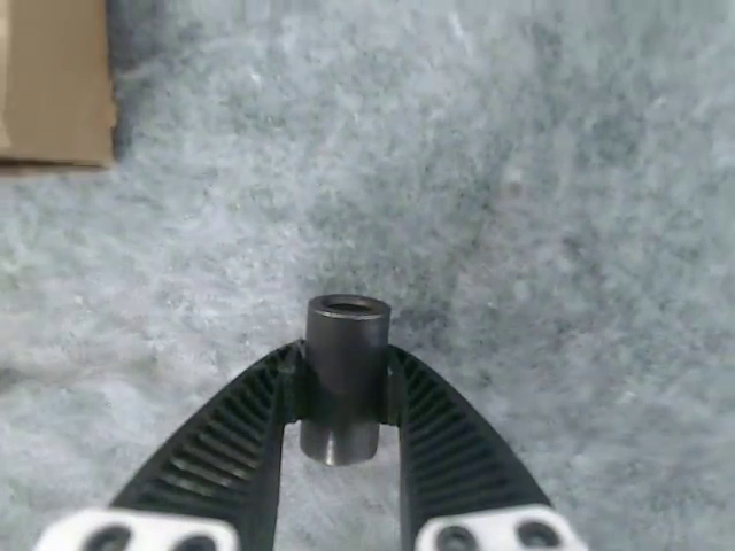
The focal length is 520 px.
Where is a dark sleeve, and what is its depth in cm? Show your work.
Position in the image: (346, 386)
Endpoints: (342, 464), (349, 294)
Size in the image = √((349 - 342)² + (464 - 294)²) = 170 px
Physical size ≈ 3.8 cm
Distance from the camera = focal length × physical size / size in the image = 520 × 3.8 / 170 = 11.6 cm
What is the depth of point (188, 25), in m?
0.123
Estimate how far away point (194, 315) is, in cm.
13.5
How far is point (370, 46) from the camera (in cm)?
12.1
